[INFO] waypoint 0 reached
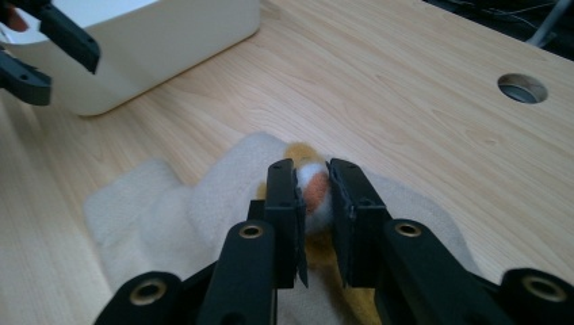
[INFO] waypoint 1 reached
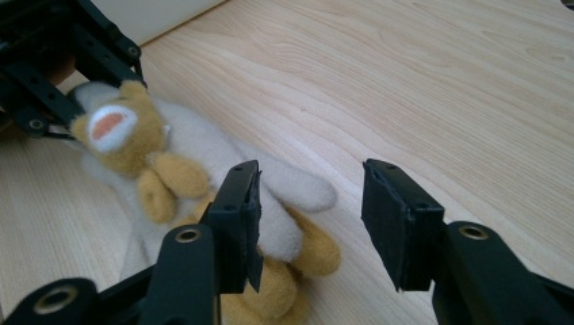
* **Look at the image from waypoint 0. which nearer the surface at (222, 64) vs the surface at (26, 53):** the surface at (26, 53)
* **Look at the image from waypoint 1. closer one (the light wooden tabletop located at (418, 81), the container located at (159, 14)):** the light wooden tabletop
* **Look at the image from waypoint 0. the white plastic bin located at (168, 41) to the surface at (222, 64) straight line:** 70 mm
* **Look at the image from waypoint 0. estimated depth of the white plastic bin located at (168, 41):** 317 mm
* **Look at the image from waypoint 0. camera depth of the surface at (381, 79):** 342 mm
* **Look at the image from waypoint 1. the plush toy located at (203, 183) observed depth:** 157 mm
